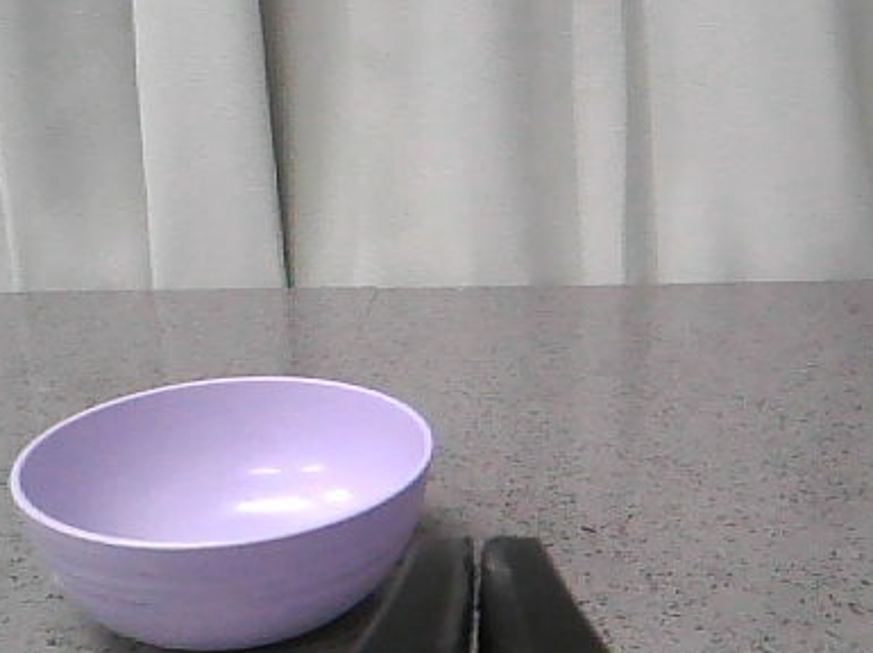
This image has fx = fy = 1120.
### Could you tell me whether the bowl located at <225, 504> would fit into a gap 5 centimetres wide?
no

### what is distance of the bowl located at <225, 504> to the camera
Roughly 0.415 metres from the viewpoint.

